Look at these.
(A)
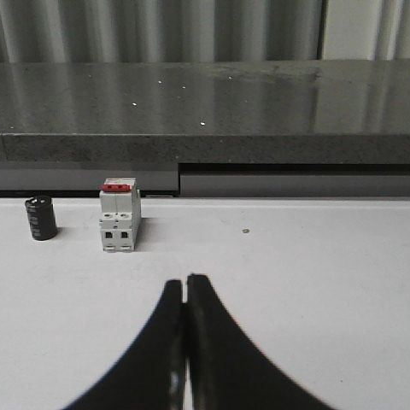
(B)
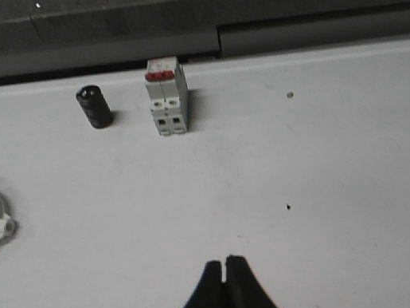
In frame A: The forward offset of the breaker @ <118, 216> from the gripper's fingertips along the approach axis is 12.9 inches.
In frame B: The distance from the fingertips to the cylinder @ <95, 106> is 16.3 inches.
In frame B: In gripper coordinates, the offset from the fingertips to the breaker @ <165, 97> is 2.8 inches left, 0.1 inches up and 14.2 inches forward.
